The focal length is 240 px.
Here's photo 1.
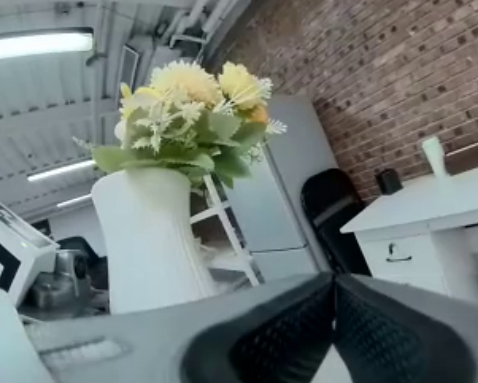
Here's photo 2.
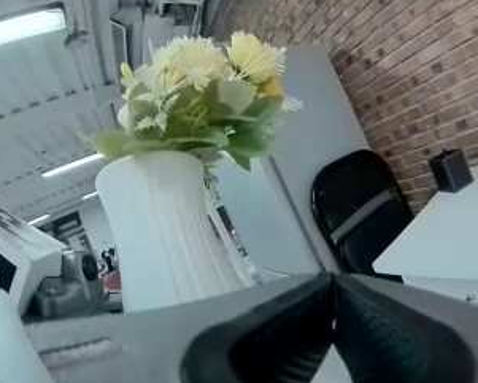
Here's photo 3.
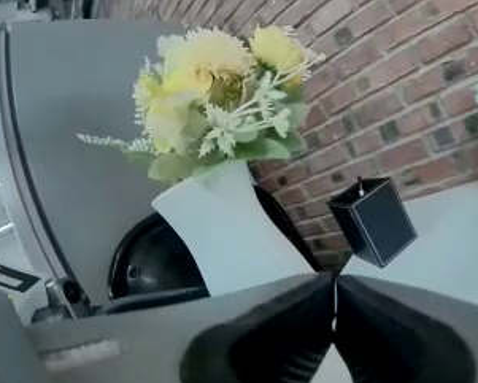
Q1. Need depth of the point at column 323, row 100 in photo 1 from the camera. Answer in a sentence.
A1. The camera is separated from the point at column 323, row 100 in photo 1 by 1.5 m.

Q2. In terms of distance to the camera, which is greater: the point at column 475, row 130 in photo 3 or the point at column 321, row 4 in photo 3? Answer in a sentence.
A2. Of the point at column 475, row 130 in photo 3 and the point at column 321, row 4 in photo 3, the one with the larger depth is the point at column 321, row 4 in photo 3.

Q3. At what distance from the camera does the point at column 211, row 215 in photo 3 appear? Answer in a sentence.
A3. The point at column 211, row 215 in photo 3 lies at roughly 0.2 m from the camera.

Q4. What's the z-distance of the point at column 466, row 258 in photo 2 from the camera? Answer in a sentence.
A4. The depth of the point at column 466, row 258 in photo 2 is 0.3 m.

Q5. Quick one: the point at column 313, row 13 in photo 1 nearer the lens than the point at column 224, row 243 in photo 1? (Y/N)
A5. Y

